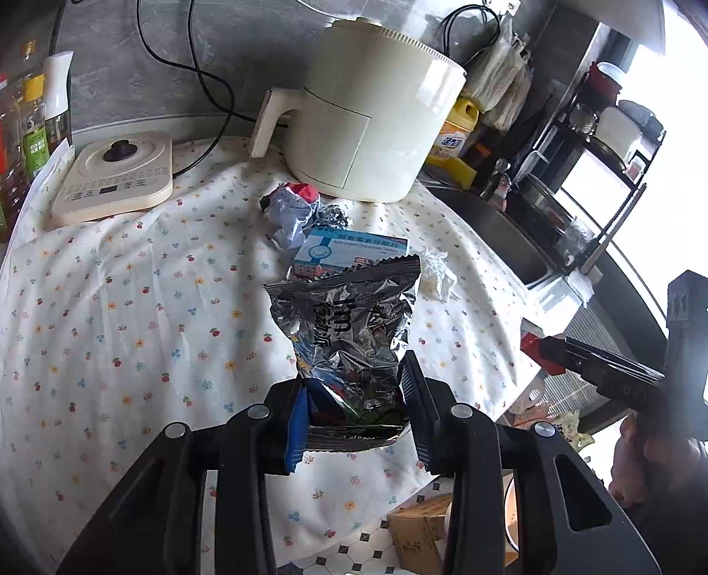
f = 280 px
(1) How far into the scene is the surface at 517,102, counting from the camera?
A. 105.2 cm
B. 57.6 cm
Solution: B. 57.6 cm
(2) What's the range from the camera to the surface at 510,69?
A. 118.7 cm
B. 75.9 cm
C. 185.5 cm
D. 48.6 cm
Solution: D. 48.6 cm
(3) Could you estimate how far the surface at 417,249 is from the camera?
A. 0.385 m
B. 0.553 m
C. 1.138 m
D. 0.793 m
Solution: A. 0.385 m
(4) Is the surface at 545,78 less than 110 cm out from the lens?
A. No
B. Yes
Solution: B. Yes
